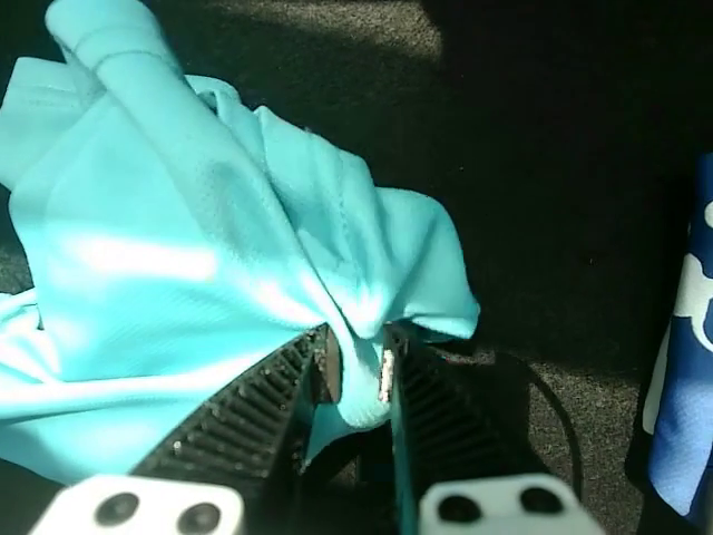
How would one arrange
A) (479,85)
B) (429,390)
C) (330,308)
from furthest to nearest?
(479,85) → (330,308) → (429,390)

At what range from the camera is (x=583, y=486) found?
22.5 cm

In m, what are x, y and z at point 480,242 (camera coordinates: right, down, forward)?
(0.050, -0.007, 0.197)

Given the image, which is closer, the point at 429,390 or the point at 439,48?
the point at 429,390

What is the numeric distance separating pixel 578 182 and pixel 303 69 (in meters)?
0.109

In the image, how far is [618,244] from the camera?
193 mm

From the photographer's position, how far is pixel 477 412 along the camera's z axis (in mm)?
100

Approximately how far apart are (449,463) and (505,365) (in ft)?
0.433

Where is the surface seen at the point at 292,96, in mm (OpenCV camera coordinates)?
(-22, -61, 187)

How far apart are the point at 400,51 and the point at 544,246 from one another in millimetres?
91

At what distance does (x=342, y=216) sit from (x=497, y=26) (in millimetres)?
92

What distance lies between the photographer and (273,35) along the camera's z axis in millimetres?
182

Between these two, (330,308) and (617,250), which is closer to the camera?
(330,308)

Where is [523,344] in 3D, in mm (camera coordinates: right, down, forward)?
(70, 34, 207)

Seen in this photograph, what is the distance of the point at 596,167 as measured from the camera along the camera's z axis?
0.186 meters

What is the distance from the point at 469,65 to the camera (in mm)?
181

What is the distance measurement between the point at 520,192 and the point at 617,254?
4.5 centimetres

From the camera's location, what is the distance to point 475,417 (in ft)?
0.322

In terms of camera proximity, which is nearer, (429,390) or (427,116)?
(429,390)

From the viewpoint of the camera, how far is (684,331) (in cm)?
17.4

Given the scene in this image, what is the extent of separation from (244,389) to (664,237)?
0.167 meters

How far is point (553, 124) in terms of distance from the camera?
184 millimetres

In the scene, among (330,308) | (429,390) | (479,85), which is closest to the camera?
(429,390)
